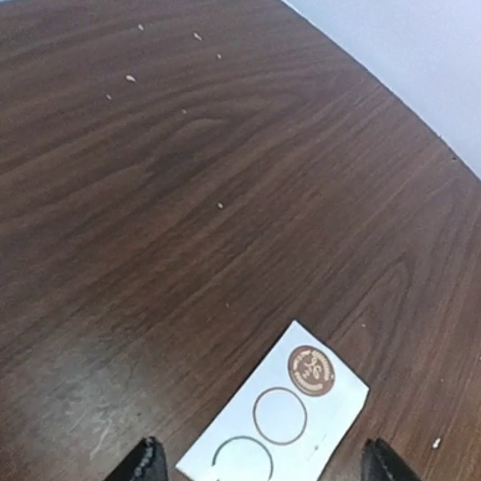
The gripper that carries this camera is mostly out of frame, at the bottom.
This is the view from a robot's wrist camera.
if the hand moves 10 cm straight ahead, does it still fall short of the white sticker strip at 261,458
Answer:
No.
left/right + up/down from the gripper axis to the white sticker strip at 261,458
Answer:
0.1 cm left, 9.8 cm down.
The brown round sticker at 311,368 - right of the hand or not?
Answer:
Yes.
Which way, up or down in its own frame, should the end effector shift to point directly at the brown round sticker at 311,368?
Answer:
Down.
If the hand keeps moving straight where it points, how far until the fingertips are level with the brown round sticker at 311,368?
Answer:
12.5 cm.
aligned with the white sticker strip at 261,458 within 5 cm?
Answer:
No.
